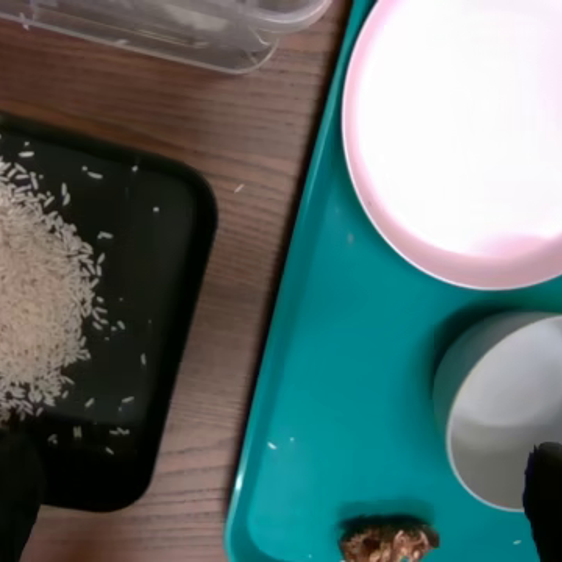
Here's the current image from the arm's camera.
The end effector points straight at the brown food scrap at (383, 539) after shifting two inches to the right and nine inches down.
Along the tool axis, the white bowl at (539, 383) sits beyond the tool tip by eight inches.
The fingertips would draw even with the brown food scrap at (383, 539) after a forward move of six inches.
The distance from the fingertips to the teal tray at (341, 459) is ten inches.
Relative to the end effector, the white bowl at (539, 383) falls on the right.
